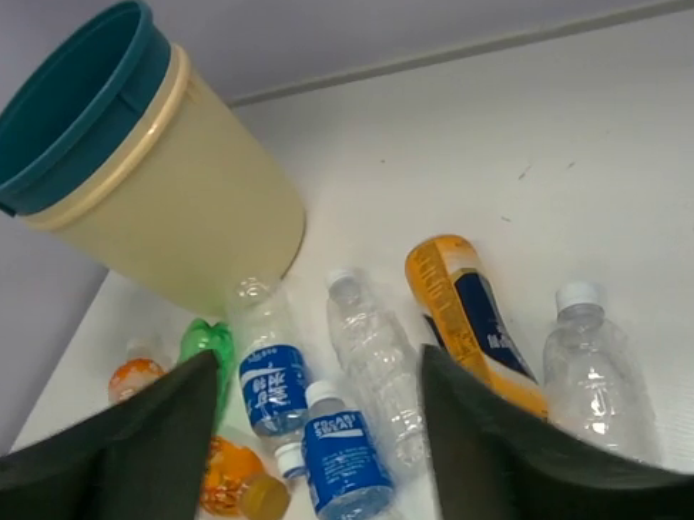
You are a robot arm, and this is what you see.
how far away is pixel (x=425, y=120) from the blue-labelled bottle located at (x=344, y=466)
Options: 0.263 m | 0.419 m
0.419 m
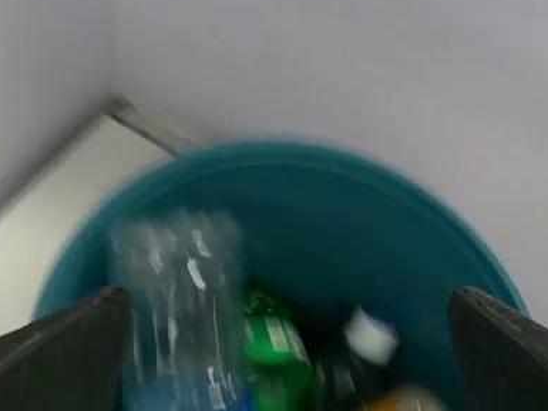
how far away is the green bottle located at (x=274, y=386) from pixel (x=4, y=359)
Options: 0.565 m | 1.205 m | 0.265 m
0.265 m
